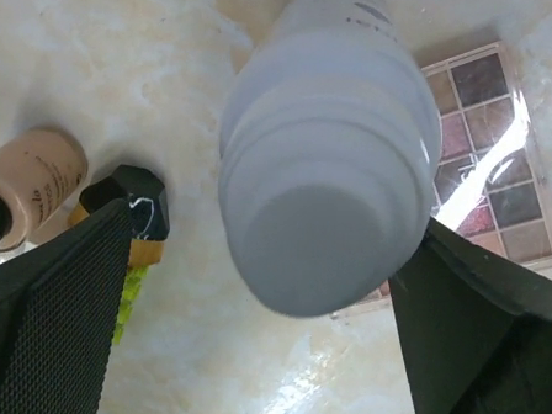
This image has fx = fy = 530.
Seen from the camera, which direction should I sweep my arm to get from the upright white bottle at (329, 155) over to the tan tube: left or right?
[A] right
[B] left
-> [B] left
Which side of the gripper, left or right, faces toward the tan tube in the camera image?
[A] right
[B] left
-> [B] left
